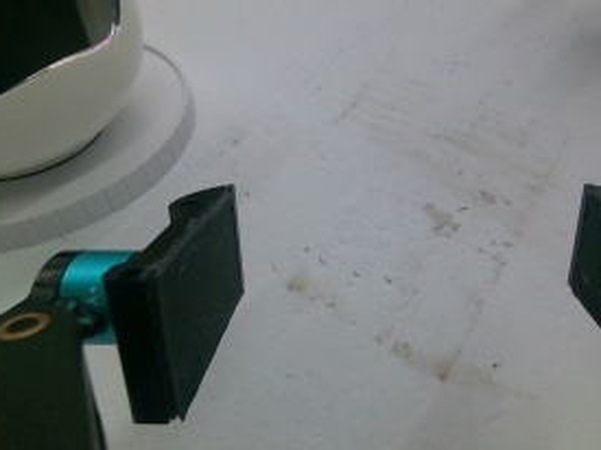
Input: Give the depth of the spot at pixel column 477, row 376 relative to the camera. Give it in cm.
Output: 16.9 centimetres
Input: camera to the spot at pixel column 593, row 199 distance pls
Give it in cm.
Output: 9.1 centimetres
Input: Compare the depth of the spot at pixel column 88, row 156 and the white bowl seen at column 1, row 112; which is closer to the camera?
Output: the white bowl seen at column 1, row 112
